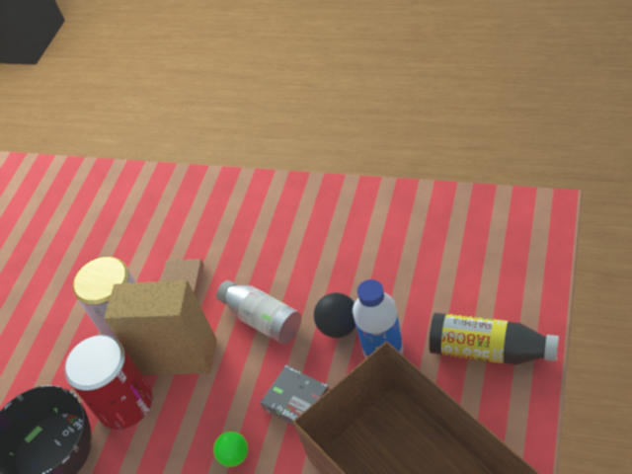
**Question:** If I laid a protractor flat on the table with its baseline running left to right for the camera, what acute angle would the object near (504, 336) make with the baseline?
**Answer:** 15°

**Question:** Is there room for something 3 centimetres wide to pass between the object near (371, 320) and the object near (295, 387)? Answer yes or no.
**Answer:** yes

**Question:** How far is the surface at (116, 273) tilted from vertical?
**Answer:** 90°

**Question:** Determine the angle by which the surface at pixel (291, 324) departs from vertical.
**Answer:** 0°

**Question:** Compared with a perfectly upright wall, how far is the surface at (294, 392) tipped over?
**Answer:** 90°

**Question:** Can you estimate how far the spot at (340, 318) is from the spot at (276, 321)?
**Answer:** 8 centimetres

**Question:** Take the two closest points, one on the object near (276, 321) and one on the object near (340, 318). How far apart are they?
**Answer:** 2 centimetres

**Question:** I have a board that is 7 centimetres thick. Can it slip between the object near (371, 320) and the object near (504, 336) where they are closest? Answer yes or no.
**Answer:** no

